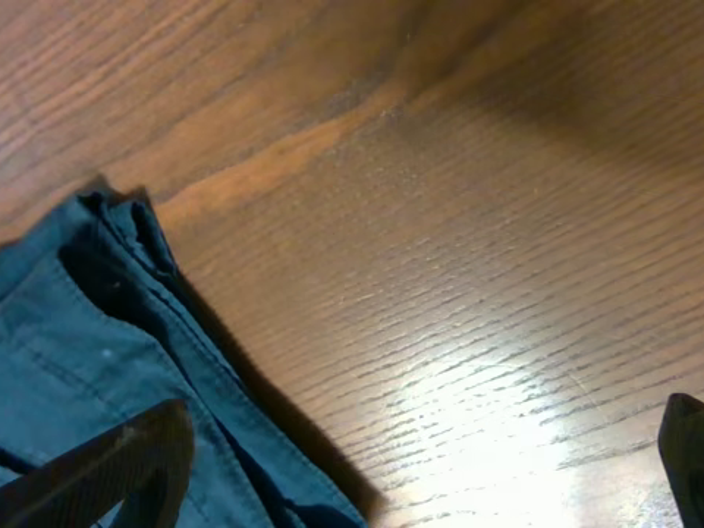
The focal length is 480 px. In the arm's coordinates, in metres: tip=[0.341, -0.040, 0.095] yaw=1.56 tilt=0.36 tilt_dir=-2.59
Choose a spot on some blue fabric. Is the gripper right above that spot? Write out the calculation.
Blue fabric: at (85, 345)
Where the gripper would land: (474, 313)
Gap right in the picture: about -0.198 m
Gap up in the picture: about -0.028 m
Picture right, in the arm's axes = (cos(yaw), sin(yaw)) = (cos(1.56), sin(1.56)) = (0.011, 1.000)
Picture up, in the arm's axes = (-sin(yaw), cos(yaw)) = (-1.000, 0.011)
Move = gap right * picture right + gap up * picture up = -0.198 * (0.011, 1.000) + (-0.028) * (-1.000, 0.011) = (0.026, -0.198) m
Goal = tip + move = (0.341, -0.040) + (0.026, -0.198) = (0.367, -0.238) m
Distance to move = sqrt(0.026^2 + (-0.198)^2) = 0.200 m
Lined up (within 0.02 m)? 0.200 >= 0.02, so no
